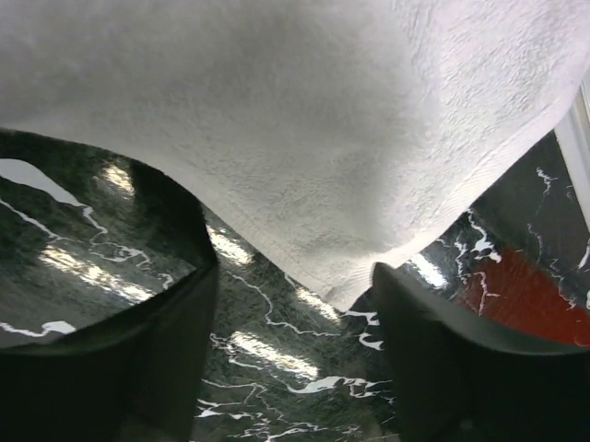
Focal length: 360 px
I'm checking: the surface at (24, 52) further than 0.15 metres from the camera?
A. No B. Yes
A
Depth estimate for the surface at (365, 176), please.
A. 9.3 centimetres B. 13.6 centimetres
B
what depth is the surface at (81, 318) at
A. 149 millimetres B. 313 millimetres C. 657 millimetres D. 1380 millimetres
A
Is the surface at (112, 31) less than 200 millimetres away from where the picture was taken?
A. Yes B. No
A
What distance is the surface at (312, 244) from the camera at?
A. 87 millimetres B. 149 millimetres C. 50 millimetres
B
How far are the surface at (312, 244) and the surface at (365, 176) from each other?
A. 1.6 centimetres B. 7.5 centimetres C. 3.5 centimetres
C
